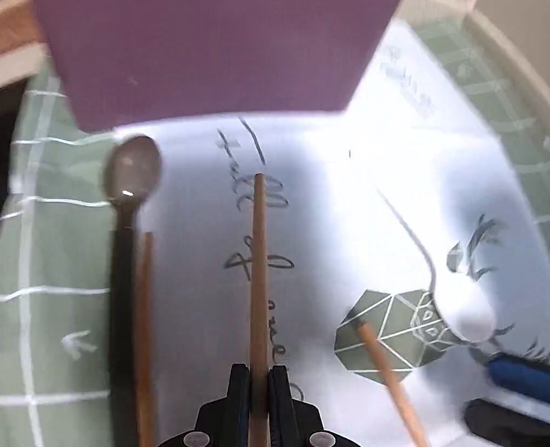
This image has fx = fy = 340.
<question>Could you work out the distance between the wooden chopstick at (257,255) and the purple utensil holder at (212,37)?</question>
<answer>around 11.0 centimetres</answer>
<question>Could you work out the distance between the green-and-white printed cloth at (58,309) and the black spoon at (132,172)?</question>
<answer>around 8.1 centimetres</answer>
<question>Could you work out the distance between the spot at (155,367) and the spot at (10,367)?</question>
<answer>around 6.7 centimetres</answer>
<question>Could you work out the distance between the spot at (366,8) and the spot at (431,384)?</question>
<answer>around 19.4 centimetres</answer>
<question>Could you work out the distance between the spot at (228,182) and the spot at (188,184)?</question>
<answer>around 2.1 centimetres</answer>
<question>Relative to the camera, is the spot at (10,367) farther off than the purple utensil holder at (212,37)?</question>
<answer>no</answer>
